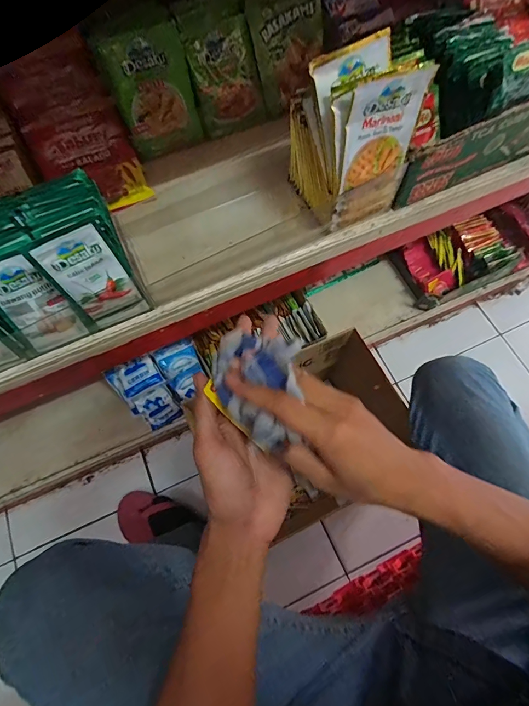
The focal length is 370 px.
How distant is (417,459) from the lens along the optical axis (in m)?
0.312

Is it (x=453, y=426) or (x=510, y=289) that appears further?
(x=510, y=289)

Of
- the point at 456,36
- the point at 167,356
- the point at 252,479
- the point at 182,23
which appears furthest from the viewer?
the point at 167,356

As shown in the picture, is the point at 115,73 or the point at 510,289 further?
the point at 510,289

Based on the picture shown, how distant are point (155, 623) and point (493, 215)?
3.295 feet

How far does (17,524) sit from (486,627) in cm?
85.0

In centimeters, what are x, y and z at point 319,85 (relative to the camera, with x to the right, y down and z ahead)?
(4.9, -23.6, 33.1)

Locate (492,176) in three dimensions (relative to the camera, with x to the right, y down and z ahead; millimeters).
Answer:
(289, -224, 474)

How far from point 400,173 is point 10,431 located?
84.3 cm

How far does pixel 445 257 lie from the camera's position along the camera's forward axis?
851 millimetres

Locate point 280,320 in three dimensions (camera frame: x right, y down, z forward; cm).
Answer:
(3.3, -6.8, 78.4)

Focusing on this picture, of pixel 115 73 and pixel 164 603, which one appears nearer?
pixel 164 603

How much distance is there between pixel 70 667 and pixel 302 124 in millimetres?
521

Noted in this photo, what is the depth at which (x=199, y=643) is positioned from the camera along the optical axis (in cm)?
25.9

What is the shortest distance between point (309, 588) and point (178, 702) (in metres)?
0.542

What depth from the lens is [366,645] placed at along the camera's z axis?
37.8cm

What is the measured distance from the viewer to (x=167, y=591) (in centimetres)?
35.7

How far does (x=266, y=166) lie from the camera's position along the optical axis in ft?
1.622

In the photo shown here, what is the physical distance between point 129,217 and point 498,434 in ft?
1.776

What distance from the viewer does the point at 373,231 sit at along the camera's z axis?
449 millimetres

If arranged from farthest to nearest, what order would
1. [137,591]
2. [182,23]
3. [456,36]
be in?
[182,23], [456,36], [137,591]

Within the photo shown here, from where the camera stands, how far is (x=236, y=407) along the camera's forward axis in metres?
0.296

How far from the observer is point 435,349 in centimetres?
99.6
